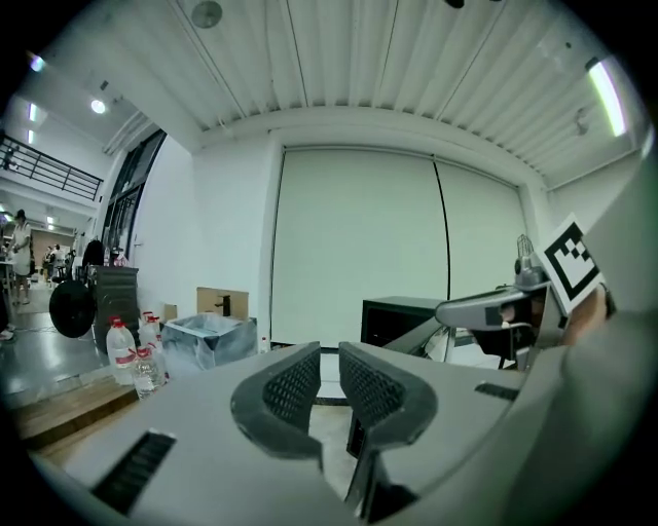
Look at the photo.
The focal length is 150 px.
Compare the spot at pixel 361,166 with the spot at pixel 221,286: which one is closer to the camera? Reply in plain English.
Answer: The spot at pixel 221,286 is closer to the camera.
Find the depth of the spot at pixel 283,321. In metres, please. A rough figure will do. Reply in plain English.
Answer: Around 1.4 m.
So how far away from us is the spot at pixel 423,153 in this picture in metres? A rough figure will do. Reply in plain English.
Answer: Around 1.4 m.
